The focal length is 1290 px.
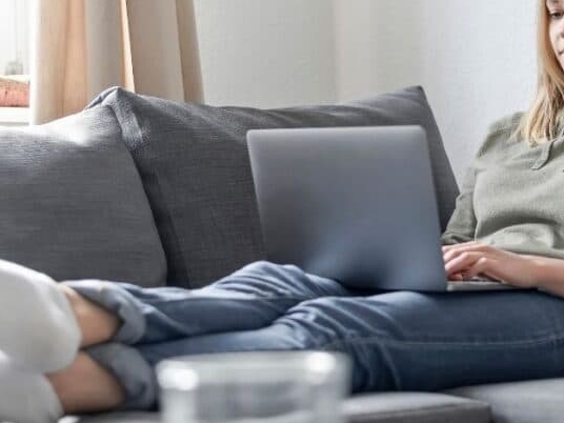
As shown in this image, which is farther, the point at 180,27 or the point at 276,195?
the point at 180,27

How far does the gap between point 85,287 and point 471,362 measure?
549 millimetres

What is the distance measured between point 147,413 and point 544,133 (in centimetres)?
101

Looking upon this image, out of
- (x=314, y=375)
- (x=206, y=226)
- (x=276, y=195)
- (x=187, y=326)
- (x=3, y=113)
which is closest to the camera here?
(x=314, y=375)

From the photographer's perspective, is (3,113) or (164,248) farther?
(3,113)

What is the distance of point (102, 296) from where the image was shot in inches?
52.1

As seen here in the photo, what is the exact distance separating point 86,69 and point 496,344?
1.31 m

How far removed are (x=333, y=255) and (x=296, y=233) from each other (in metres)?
0.06

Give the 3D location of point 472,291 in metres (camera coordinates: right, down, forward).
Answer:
(0.26, 0.11, 1.72)

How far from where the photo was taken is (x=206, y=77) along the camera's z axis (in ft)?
10.2

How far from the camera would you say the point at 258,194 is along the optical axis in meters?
1.69

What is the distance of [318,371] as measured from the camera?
0.60 meters

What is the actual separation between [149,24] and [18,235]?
1025mm

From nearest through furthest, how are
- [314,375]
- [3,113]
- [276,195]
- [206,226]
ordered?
[314,375] < [276,195] < [206,226] < [3,113]

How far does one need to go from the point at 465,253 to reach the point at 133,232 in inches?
19.2

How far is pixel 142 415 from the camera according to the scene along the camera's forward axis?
1371 mm

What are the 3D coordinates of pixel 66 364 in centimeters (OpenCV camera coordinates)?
(-21, 15, 127)

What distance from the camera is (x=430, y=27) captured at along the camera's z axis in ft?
9.94

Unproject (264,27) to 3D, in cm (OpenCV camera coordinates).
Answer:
(-4, -45, 320)

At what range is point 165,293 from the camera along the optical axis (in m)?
1.44

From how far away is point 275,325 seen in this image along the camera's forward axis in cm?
153

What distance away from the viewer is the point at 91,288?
132 centimetres

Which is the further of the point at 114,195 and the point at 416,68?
the point at 416,68
